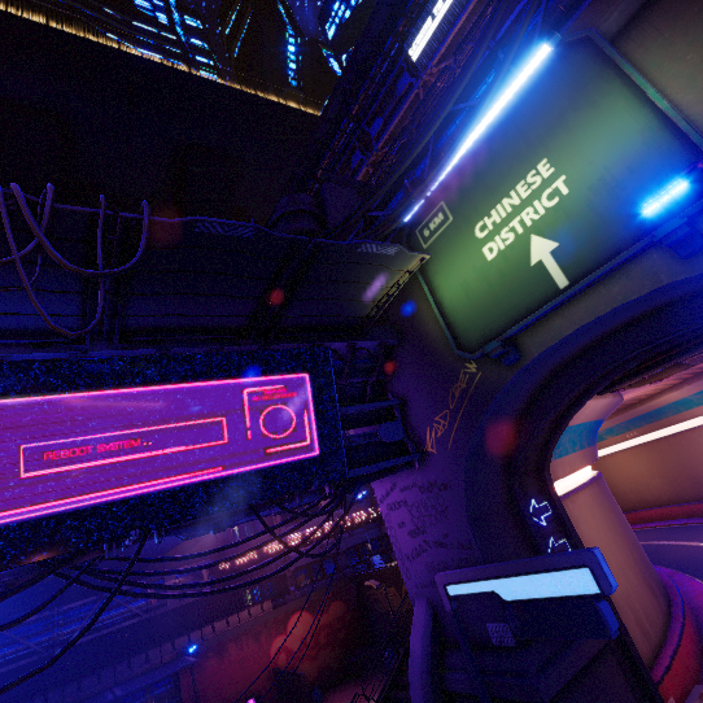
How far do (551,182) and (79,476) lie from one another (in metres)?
13.7

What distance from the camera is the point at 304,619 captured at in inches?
1253

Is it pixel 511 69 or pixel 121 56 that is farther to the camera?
pixel 121 56

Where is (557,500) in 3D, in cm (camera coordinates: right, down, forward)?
(818, 588, 1701)

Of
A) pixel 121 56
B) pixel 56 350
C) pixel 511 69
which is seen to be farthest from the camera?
pixel 121 56

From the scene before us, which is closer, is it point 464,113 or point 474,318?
point 474,318

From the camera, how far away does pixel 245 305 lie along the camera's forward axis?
1171 cm

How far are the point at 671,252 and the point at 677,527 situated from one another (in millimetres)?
44129

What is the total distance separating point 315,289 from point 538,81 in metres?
8.26

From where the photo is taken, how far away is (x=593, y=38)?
32.1 feet

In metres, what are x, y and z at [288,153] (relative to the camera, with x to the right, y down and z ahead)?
(-11.52, -36.11, 73.95)

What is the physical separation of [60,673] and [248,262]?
2866 centimetres

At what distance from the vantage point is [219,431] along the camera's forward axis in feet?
37.7

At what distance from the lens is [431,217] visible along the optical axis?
14.3m

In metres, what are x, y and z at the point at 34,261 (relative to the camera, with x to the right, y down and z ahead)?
(-6.24, -1.78, 7.93)

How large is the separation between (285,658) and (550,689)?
2389cm

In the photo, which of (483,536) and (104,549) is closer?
(104,549)

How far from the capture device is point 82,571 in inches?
375

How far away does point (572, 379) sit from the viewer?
1396cm

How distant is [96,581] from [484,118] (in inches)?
1633

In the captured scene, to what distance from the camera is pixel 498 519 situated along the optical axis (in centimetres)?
1529

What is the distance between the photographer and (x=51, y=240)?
7.63 m

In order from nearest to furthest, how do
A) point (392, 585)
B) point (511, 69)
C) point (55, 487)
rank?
point (55, 487)
point (511, 69)
point (392, 585)
